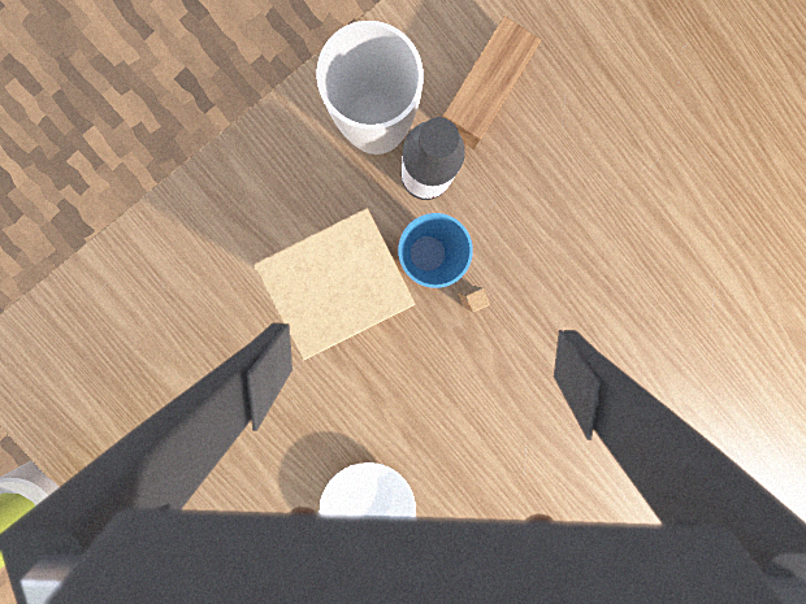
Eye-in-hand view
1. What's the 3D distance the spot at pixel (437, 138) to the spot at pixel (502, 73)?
6 inches
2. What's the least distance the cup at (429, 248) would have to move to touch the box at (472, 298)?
1 inch
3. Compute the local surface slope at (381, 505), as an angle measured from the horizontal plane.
1°
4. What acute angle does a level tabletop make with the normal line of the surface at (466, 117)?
90°
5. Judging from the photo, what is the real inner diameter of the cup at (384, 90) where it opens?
3 inches
